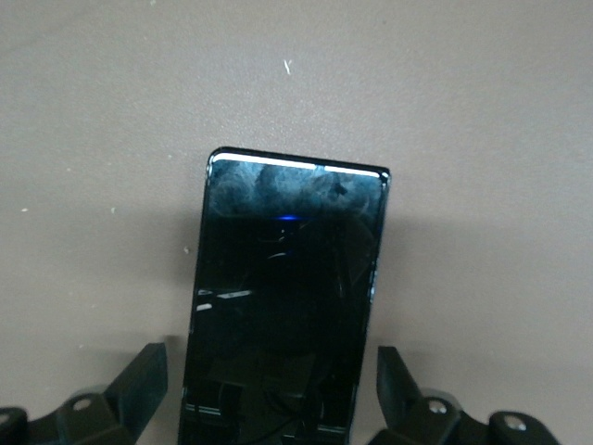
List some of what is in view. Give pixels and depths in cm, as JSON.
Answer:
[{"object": "black phone", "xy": [288, 297], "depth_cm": 14.2}]

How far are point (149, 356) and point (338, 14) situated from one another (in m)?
0.15

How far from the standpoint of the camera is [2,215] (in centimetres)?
14.6

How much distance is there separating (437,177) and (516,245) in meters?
0.04

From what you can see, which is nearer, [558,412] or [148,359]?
[148,359]

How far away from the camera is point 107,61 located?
141mm

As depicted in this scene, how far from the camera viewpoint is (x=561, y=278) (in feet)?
0.49

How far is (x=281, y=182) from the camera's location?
137mm

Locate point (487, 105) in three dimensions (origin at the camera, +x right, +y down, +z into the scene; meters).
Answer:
(0.076, -0.048, 0.143)

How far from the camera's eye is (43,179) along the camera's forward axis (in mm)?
145

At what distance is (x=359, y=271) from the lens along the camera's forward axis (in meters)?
0.14

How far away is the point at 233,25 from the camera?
0.14 m

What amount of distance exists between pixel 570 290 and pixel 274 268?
12.6 centimetres

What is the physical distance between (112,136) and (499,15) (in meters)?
0.16

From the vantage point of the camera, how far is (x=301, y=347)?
144 mm

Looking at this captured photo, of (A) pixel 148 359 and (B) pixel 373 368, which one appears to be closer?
(A) pixel 148 359

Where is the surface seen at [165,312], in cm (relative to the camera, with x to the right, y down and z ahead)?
(-5.6, 3.7, 15.1)
